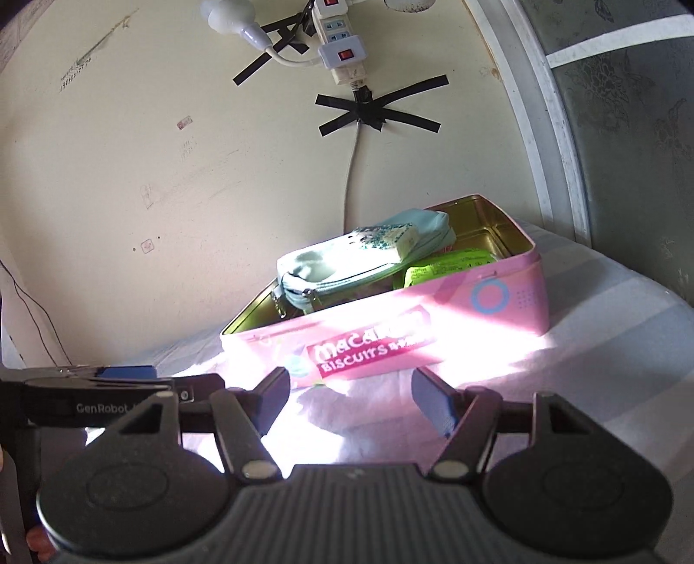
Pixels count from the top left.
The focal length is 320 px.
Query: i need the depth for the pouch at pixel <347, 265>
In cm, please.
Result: Along the camera's viewing axis, the pouch at pixel <347, 265> is 31.9 cm out.
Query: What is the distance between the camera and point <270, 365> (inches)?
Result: Point <270, 365> has a depth from the camera of 11.4 in.
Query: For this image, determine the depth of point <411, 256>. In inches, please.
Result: Relative to the camera, point <411, 256> sits at a depth of 12.5 in.
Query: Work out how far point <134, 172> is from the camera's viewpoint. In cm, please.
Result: The z-distance from the camera to point <134, 172> is 49.2 cm.
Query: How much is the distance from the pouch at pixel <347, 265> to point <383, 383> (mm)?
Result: The straight-line distance between the pouch at pixel <347, 265> and point <383, 383> is 124 mm.
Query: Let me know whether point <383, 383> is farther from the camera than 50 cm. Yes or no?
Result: No.
